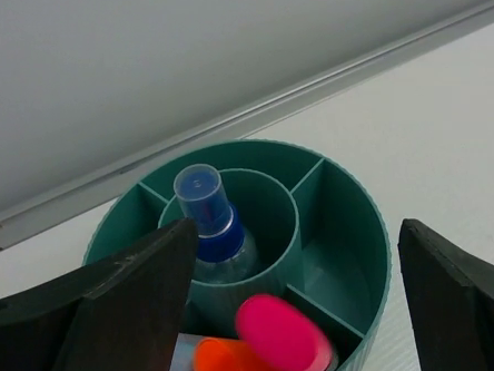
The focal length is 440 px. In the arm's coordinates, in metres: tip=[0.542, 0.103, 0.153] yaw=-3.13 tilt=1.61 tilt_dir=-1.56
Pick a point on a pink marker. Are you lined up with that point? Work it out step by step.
Pink marker: at (285, 339)
Going straight down, the gripper lands at: (306, 311)
Gap right in the picture ≈ -0.005 m
Gap up in the picture ≈ -0.027 m
Picture right, in the arm's axes = (cos(yaw), sin(yaw)) = (cos(-3.13), sin(-3.13)) = (-1.000, -0.012)
Picture up, in the arm's axes = (-sin(yaw), cos(yaw)) = (0.012, -1.000)
Move = gap right × picture right + gap up × picture up = -0.005 × (-1.000, -0.012) + (-0.027) × (0.012, -1.000) = (0.005, 0.027) m
Goal = tip + move = (0.542, 0.103) + (0.005, 0.027) = (0.547, 0.130) m
Length of the move = √(0.005² + 0.027²) = 0.027 m
Lined up (within 0.02 m)? 0.027 ≥ 0.02, so no
